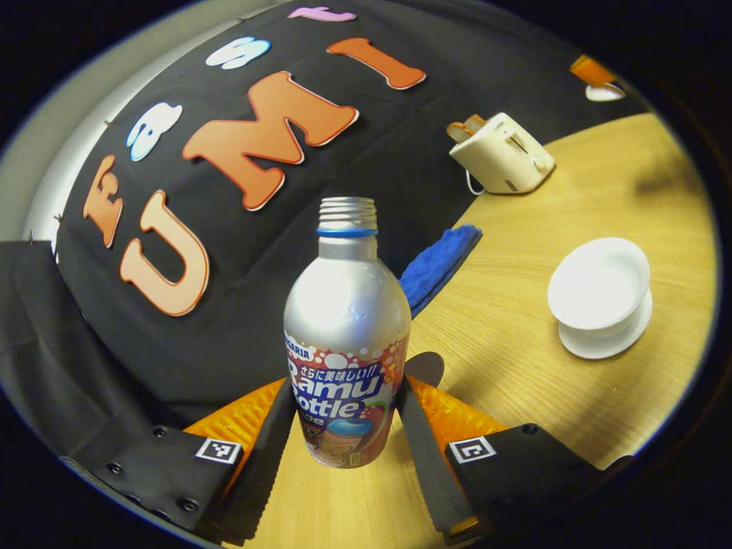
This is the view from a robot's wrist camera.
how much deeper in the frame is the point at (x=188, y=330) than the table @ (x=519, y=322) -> Approx. 286 mm
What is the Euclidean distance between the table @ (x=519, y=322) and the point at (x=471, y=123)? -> Approx. 462 mm
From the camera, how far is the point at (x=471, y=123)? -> Approx. 402 mm
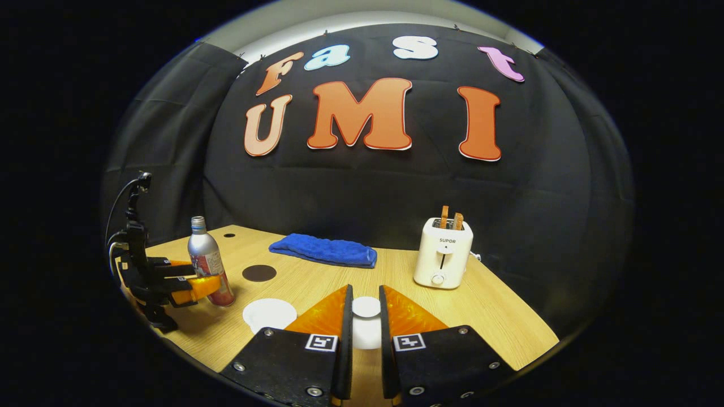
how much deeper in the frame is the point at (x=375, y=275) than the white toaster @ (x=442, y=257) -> Approx. 108 mm
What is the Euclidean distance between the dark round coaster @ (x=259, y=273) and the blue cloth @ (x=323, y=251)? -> Approx. 214 mm
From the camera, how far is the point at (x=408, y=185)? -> Approx. 550 mm
